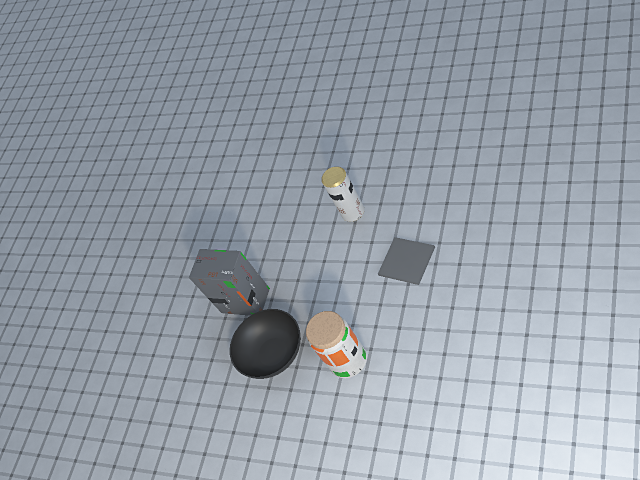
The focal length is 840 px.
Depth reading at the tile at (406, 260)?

1.69 metres

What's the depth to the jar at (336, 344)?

1.50 metres

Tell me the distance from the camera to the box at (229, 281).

1.63 metres

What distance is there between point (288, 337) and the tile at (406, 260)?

0.28 metres

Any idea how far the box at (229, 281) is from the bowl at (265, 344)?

0.16 metres

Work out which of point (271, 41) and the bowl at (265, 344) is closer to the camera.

The bowl at (265, 344)

